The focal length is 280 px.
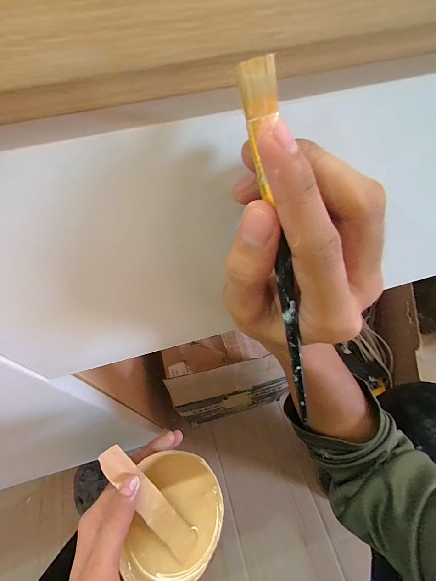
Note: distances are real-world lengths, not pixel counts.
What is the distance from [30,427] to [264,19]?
1.148 m

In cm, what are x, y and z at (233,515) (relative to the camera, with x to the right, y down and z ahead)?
(3.6, 53.2, 65.4)

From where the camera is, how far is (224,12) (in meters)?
0.077

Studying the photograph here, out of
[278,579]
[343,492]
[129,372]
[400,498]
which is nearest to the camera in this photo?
[400,498]

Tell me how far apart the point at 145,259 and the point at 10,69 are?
0.331ft

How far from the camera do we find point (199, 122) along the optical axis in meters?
0.105

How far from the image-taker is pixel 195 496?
245 mm

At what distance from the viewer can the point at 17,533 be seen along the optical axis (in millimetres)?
662

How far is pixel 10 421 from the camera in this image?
2.859 feet

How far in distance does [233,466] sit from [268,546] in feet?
0.558

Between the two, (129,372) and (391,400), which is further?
(129,372)

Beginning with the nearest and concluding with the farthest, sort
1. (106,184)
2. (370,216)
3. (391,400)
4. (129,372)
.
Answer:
1. (370,216)
2. (106,184)
3. (391,400)
4. (129,372)

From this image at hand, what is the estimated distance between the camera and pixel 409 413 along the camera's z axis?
32.1 centimetres

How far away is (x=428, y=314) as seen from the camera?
0.798 m

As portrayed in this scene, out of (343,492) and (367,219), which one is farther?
(343,492)

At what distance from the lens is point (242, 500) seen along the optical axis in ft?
2.202

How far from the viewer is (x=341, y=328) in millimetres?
119

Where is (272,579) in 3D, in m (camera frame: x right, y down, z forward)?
(0.118, 0.622, 0.596)

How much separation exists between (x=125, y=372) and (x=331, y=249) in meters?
0.466

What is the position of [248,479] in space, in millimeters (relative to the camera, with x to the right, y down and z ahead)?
(76, 473, 693)

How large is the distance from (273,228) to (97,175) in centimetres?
7.7

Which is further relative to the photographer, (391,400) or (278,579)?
(278,579)

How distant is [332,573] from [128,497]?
674 mm
